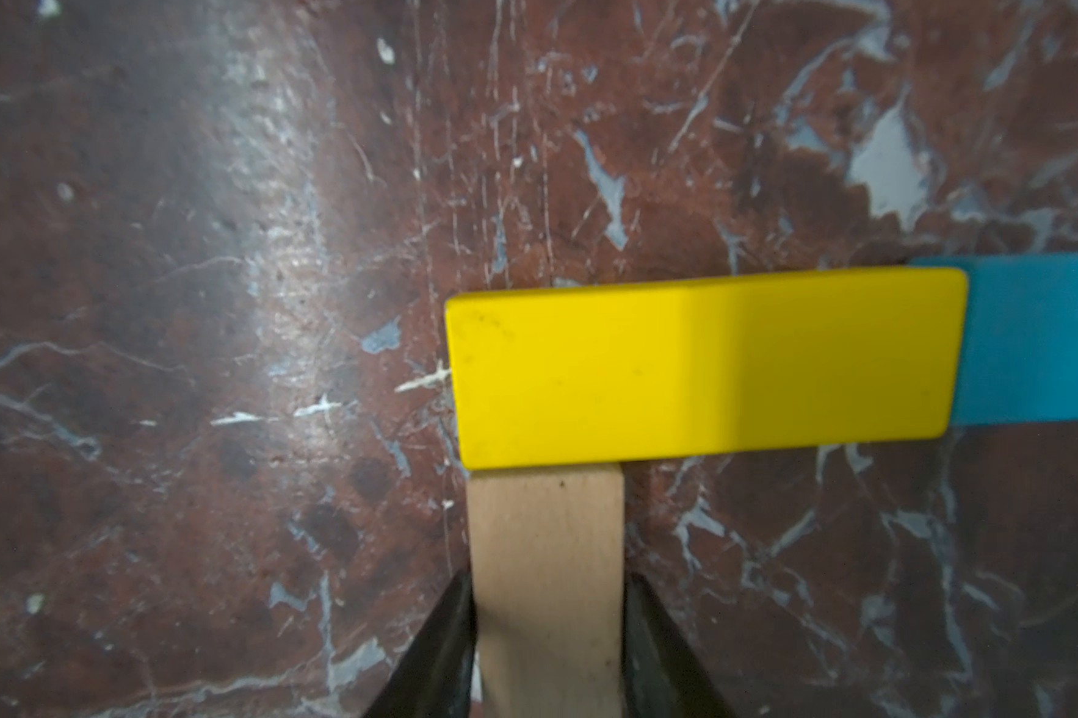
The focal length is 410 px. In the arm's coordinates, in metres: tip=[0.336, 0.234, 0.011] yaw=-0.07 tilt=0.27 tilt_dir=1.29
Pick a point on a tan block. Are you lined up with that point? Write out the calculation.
Tan block: at (547, 524)
Where the gripper would land: (549, 588)
Gap right in the image ~ -0.002 m
Gap up in the image ~ 0.022 m
Image right, in the arm's axes = (cos(yaw), sin(yaw)) = (cos(-0.07), sin(-0.07)) = (0.998, -0.070)
Image up, in the arm's axes = (-sin(yaw), cos(yaw)) = (0.070, 0.998)
Move = gap right * image right + gap up * image up = -0.002 * (0.998, -0.070) + 0.022 * (0.070, 0.998) = (0.000, 0.022) m
Goal = tip + move = (0.336, 0.234) + (0.000, 0.022) = (0.336, 0.256) m
Distance to move = sqrt(0.000**2 + 0.022**2) = 0.022 m
Lined up (within 0.02 m)? 0.022 >= 0.02, so no
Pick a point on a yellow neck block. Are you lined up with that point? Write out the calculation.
Yellow neck block: at (702, 367)
Where the gripper would land: (549, 588)
Gap right in the image ~ 0.026 m
Gap up in the image ~ 0.052 m
Image right, in the arm's axes = (cos(yaw), sin(yaw)) = (cos(-0.07), sin(-0.07)) = (0.998, -0.070)
Image up, in the arm's axes = (-sin(yaw), cos(yaw)) = (0.070, 0.998)
Move = gap right * image right + gap up * image up = 0.026 * (0.998, -0.070) + 0.052 * (0.070, 0.998) = (0.030, 0.050) m
Goal = tip + move = (0.336, 0.234) + (0.030, 0.050) = (0.366, 0.284) m
Distance to move = sqrt(0.030**2 + 0.050**2) = 0.058 m
Lined up (within 0.02 m)? 0.058 >= 0.02, so no
